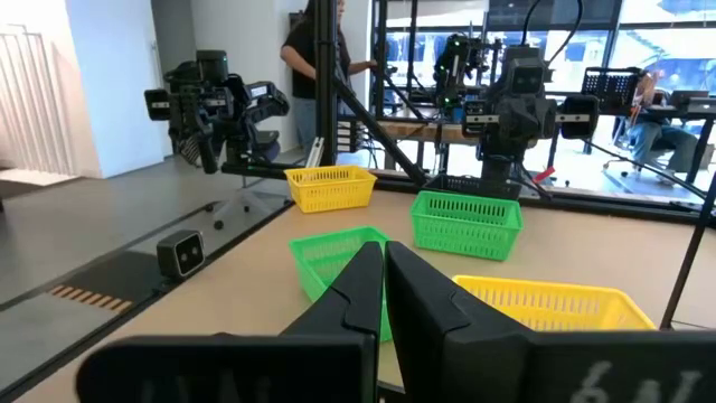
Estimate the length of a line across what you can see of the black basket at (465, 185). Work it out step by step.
Actual size ≈ 16.7 cm
Edges: (430, 181), (519, 192)
Apparent size = √((519 - 430)² + (192 - 181)²) = 90 px
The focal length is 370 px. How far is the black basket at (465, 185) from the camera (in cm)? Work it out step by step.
Distance = focal length · actual size / apparent size = 370 · 16.7 / 90 = 68.7 cm
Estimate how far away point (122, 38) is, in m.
3.00
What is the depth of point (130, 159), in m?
3.18
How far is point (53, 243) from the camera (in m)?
1.95
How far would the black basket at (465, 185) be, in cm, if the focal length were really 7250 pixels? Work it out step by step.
Distance = focal length · actual size / apparent size = 7250 · 16.7 / 90 = 1345.3 cm
